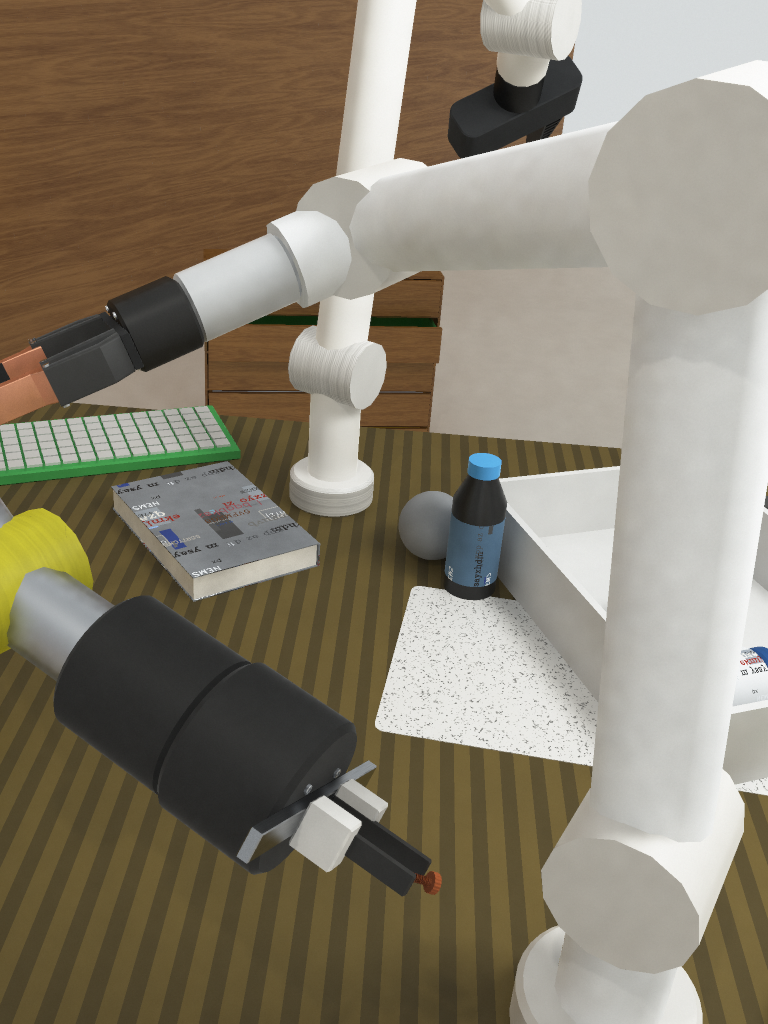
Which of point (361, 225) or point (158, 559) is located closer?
point (361, 225)

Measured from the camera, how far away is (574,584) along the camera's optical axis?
0.931 m

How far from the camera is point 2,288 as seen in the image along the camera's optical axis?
3125 mm

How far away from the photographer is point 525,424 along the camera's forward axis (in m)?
3.252

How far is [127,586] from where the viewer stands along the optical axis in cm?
101.5

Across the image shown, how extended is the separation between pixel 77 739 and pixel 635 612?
0.506m

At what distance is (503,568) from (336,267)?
42.2cm

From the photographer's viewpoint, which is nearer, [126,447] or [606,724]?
[606,724]

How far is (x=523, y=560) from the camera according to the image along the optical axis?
1.017 m

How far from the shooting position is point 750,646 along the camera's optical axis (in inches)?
39.16

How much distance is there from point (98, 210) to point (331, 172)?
1.134 m

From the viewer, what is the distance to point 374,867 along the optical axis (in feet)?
1.550

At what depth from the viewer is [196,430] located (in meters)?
1.280

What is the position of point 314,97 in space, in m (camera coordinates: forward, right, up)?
(3.923, -0.251, 1.495)

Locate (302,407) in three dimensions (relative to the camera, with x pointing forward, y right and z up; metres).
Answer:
(2.846, -0.213, 0.273)

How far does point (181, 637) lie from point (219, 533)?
1.828 ft

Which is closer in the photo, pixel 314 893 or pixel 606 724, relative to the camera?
pixel 606 724
